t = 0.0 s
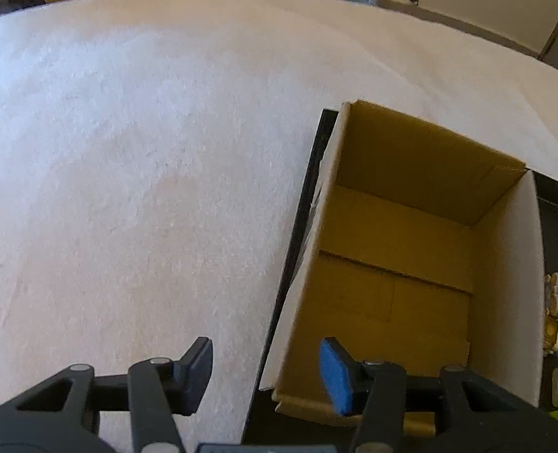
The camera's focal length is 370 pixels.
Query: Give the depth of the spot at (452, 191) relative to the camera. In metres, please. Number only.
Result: 0.274
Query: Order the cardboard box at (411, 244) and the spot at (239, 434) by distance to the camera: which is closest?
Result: spot at (239, 434)
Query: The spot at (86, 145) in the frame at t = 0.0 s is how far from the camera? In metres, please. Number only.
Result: 0.352
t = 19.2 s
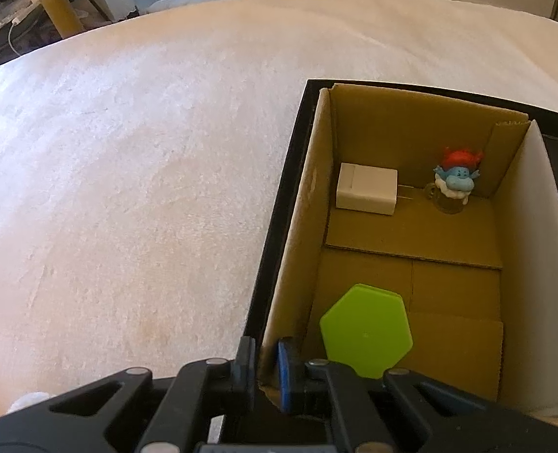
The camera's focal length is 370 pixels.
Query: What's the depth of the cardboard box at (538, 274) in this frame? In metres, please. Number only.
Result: 0.182
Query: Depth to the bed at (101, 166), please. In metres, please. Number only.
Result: 0.385
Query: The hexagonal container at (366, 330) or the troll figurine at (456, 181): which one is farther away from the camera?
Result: troll figurine
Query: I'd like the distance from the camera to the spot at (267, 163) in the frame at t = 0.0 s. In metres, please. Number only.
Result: 0.343
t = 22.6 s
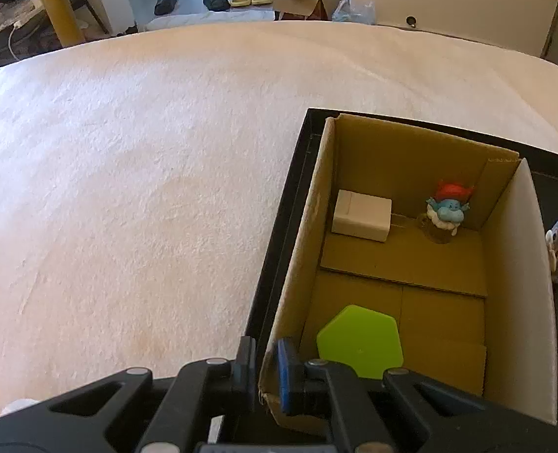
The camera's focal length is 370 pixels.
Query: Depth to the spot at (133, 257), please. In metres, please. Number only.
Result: 0.318
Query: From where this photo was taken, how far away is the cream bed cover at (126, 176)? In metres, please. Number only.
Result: 0.385
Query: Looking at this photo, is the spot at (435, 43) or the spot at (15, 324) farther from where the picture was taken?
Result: spot at (435, 43)
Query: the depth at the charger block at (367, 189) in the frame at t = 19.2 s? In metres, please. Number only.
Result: 0.276
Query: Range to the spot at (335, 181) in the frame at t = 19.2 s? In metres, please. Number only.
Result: 0.294
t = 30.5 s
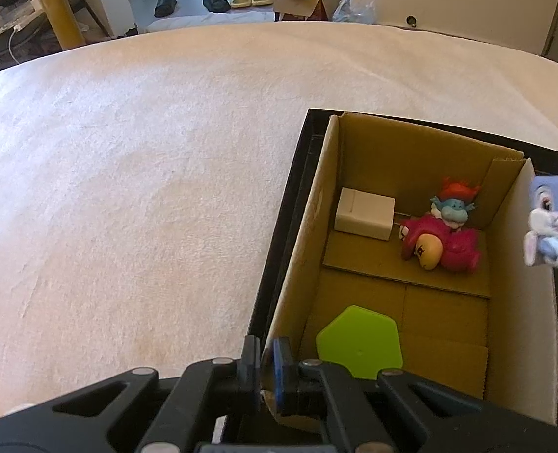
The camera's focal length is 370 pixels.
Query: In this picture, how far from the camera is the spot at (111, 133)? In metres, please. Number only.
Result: 0.442
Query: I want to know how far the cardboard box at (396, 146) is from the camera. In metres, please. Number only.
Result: 0.263
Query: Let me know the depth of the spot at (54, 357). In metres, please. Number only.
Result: 0.265
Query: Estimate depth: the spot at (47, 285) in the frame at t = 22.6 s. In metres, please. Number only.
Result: 0.307
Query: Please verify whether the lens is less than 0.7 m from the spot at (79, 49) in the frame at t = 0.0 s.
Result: Yes.
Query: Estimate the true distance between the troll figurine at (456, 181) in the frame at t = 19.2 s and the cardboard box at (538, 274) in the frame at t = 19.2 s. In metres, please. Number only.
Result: 0.095
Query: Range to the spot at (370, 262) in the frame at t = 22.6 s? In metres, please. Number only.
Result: 0.288
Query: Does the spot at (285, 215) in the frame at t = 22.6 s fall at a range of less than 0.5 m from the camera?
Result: Yes.
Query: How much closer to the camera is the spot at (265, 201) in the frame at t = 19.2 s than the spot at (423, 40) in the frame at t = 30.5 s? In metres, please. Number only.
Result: 0.201
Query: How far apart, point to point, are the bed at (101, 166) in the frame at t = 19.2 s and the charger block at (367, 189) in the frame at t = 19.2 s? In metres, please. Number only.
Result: 0.296
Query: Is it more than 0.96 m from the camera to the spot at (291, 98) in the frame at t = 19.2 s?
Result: No.
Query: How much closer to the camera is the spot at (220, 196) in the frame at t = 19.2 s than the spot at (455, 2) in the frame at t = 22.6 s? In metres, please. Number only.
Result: 0.883
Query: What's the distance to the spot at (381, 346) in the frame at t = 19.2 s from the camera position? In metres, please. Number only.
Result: 0.181
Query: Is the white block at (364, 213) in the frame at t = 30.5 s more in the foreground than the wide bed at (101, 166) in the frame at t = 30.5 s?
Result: Yes.
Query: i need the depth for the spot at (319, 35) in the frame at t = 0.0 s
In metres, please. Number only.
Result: 0.455
